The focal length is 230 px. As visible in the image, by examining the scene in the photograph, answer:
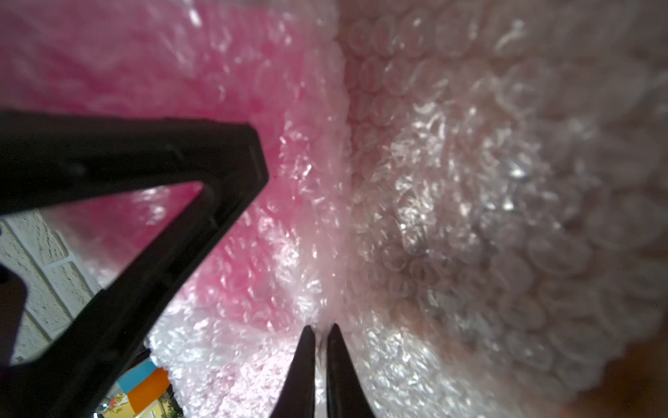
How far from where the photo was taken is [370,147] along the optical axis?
75 millimetres

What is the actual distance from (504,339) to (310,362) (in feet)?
0.206

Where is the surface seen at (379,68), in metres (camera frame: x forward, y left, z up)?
(0.065, -0.015, 0.036)

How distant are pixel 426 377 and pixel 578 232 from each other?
0.079 meters

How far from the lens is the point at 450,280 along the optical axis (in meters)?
0.076

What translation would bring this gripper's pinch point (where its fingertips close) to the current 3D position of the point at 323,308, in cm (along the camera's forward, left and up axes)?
(0.8, 0.6, 0.9)

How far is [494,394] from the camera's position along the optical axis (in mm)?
80

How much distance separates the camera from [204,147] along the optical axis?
0.198 ft

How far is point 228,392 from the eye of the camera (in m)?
0.148

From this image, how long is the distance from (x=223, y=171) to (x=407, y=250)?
0.211ft

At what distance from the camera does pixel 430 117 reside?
0.202 ft

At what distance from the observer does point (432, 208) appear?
0.232 ft

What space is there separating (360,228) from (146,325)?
76 mm

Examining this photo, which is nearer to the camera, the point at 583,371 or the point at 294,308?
the point at 583,371

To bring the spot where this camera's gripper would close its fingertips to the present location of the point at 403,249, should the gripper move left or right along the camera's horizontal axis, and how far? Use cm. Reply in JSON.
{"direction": "right", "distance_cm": 2.3}

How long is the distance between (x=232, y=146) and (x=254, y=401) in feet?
0.506

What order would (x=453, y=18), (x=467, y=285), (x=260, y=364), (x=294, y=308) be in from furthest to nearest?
(x=260, y=364)
(x=294, y=308)
(x=467, y=285)
(x=453, y=18)

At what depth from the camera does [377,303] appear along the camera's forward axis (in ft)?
0.333

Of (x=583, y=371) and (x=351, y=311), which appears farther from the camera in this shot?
(x=351, y=311)

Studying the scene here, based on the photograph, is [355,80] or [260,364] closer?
[355,80]

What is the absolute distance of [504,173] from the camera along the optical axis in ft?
0.182

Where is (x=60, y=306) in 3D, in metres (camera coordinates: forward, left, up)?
(0.559, 0.632, -0.223)

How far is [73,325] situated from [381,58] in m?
0.111

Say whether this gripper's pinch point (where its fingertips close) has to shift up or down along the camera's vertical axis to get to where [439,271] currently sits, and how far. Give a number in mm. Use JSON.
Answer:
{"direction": "up", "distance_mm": 31}

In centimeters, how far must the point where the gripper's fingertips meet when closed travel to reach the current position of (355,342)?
3.0

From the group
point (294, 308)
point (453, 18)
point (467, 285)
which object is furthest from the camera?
point (294, 308)

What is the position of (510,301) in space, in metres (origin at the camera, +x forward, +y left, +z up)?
(0.066, -0.052, -0.025)
